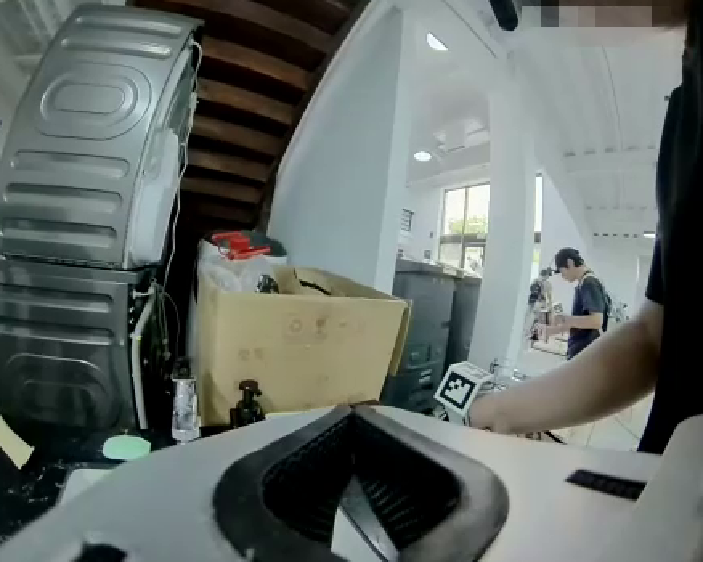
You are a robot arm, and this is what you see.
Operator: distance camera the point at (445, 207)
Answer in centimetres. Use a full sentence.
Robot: In camera coordinates, the point at (445, 207) has a depth of 577.7 centimetres.
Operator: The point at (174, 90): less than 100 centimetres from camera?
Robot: Yes.
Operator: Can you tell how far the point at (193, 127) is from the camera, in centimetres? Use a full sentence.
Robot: The point at (193, 127) appears at a camera distance of 137.1 centimetres.
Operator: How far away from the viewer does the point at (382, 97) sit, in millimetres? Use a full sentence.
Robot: From the viewpoint of this photo, the point at (382, 97) is 979 millimetres away.
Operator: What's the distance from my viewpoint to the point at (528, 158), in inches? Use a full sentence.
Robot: From where the picture was taken, the point at (528, 158) is about 47.6 inches away.
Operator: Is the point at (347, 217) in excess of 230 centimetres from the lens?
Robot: No.
